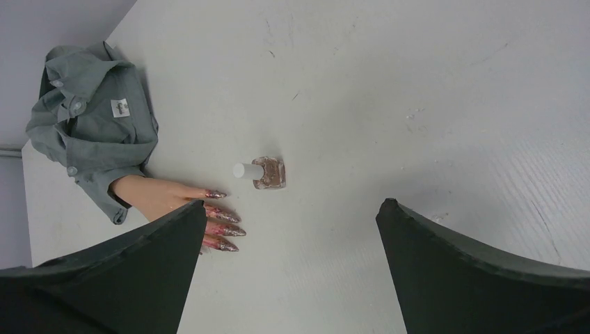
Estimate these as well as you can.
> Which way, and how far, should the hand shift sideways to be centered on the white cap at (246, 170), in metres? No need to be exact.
Left by 0.05 metres.
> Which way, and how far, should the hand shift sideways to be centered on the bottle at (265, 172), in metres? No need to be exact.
Left by 0.03 metres.
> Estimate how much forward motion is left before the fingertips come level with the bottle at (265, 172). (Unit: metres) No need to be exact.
0.12 metres.
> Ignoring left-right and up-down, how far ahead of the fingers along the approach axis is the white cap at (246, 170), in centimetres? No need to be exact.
11 centimetres.
